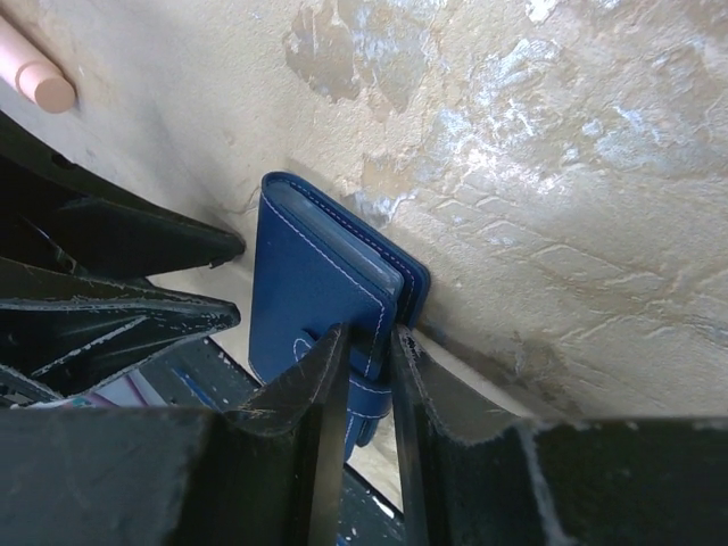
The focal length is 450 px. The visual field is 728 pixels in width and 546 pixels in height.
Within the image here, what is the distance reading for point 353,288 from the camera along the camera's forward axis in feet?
0.48

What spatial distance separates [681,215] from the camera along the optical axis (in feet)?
0.30

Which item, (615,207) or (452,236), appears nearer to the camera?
(615,207)

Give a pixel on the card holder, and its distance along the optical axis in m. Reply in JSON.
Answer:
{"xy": [313, 284], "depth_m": 0.163}

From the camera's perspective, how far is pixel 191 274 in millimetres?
280

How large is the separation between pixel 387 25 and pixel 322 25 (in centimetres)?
2.7

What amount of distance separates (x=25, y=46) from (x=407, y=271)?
1.108 feet

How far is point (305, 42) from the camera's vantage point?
146mm

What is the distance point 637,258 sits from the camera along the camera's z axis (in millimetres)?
100

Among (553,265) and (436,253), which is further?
(436,253)

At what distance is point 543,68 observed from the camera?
100 millimetres

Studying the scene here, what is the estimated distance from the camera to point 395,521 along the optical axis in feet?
0.69

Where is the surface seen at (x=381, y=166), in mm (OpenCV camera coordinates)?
(3, -36, 142)

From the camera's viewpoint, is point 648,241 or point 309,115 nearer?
point 648,241

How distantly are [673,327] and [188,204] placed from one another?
0.23 metres

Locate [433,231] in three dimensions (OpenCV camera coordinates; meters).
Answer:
(0.019, -0.015, 0.137)

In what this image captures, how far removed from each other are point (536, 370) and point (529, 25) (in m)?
0.09

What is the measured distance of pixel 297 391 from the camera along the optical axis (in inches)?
3.42
